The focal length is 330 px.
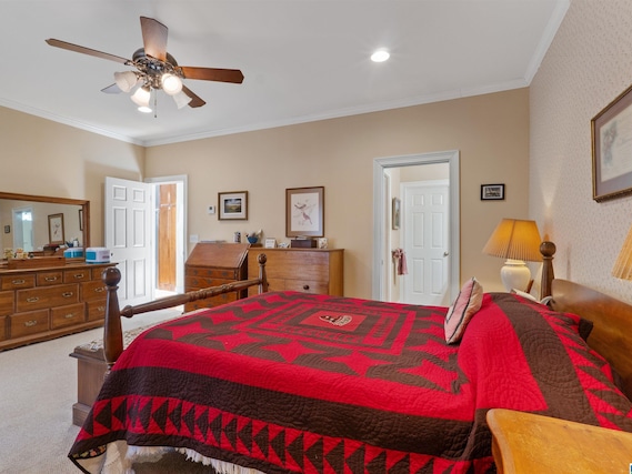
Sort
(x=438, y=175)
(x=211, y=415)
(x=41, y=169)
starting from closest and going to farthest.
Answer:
(x=211, y=415)
(x=41, y=169)
(x=438, y=175)

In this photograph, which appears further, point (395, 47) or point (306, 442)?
point (395, 47)

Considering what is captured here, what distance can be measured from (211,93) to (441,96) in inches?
97.3

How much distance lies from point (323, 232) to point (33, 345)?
345 cm

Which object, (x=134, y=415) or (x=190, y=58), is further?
(x=190, y=58)

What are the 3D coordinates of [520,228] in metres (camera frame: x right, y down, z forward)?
(1.53, -0.07, 2.52)

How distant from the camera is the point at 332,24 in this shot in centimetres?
237

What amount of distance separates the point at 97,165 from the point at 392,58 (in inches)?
167

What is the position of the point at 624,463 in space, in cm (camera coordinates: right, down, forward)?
(59, 44, 65)

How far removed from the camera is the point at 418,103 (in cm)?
365

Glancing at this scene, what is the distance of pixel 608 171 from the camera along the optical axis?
1506 millimetres

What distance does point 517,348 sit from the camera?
3.57 ft

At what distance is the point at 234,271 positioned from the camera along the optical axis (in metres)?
4.06

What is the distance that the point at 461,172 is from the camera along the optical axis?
11.4ft

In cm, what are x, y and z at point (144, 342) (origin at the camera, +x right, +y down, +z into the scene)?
(-79, 48, 146)

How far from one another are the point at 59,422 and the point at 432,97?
4.27m

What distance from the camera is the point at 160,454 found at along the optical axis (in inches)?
66.4

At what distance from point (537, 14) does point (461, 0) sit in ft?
1.92

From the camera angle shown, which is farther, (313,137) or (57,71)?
(313,137)

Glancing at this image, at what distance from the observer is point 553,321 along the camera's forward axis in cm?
122

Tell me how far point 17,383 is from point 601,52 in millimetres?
4413

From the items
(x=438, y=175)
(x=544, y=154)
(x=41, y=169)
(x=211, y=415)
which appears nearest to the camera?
(x=211, y=415)

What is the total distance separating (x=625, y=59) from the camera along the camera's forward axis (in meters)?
1.39
